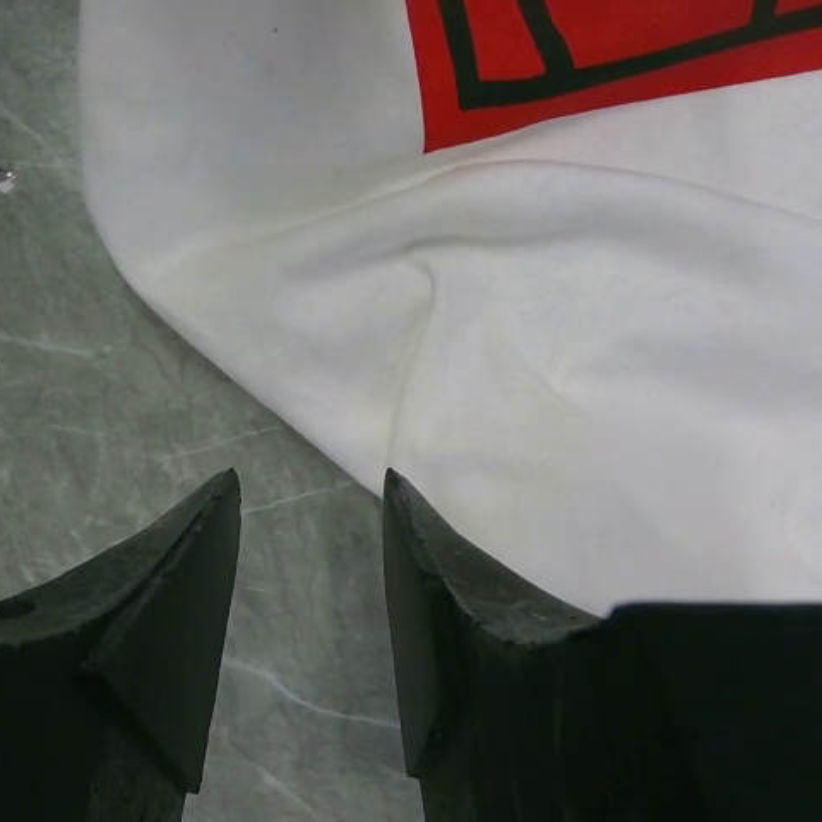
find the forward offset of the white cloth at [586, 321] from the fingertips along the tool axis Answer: 6.5 cm
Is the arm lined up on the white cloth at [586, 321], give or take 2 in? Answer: no
